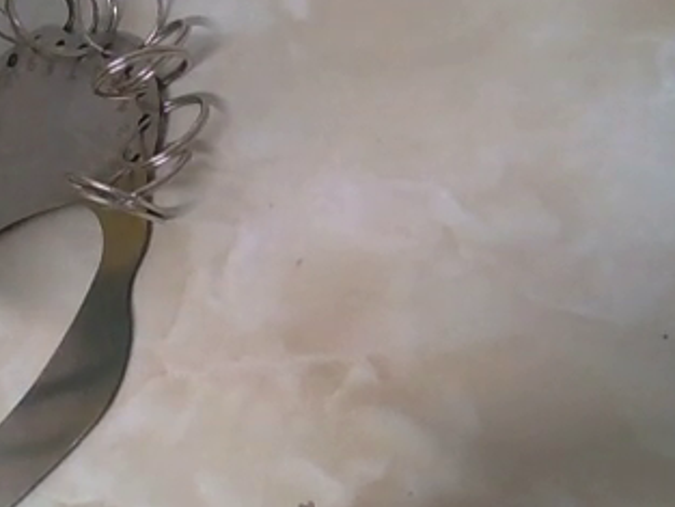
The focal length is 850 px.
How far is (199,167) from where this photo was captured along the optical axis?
0.608 ft

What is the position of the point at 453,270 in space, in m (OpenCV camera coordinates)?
(0.020, 0.003, 0.149)

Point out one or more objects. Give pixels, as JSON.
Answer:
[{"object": "keyring", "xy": [29, 426]}]

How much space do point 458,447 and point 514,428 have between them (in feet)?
0.03

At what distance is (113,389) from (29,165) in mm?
70

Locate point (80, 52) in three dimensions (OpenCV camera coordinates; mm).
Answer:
(-66, -52, 216)

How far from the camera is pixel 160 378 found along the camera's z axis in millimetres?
175

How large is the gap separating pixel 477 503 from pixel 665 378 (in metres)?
0.04

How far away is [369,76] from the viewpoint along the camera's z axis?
0.556 feet

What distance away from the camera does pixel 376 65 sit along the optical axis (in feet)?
0.56

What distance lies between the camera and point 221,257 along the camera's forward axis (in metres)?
0.18

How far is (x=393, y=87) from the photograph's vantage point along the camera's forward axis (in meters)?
0.17

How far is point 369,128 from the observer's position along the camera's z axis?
16.6 cm

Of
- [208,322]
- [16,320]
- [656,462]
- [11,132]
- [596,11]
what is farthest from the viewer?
[11,132]

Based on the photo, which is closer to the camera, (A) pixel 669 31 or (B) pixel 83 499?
(A) pixel 669 31

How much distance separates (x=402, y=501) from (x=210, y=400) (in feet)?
0.15

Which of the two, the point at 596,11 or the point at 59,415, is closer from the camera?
the point at 596,11

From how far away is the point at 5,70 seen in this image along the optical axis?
0.760ft
